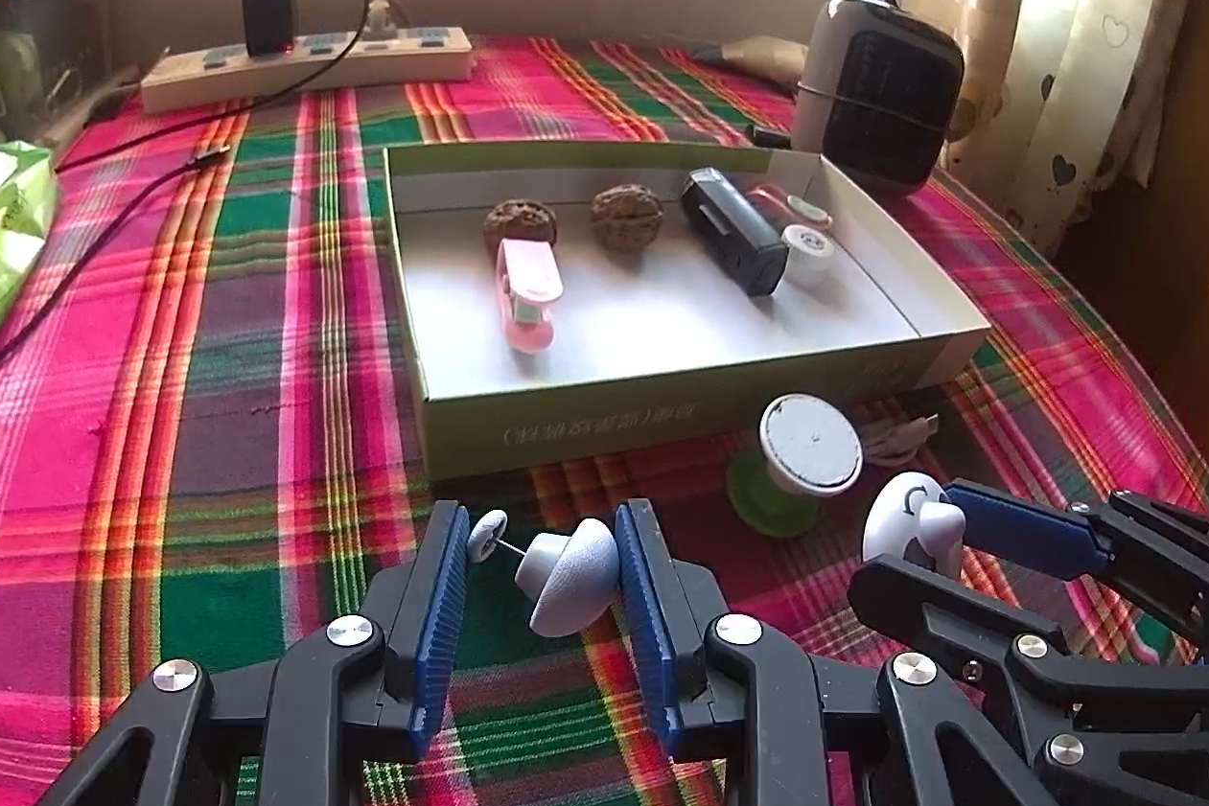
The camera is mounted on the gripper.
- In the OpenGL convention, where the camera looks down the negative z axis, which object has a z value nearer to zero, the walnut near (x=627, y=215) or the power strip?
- The walnut
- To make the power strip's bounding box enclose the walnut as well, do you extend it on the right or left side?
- Right
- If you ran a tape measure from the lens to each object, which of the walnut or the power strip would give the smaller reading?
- The walnut
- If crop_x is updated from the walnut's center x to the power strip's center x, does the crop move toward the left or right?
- Left
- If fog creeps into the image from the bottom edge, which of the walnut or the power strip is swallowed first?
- The walnut
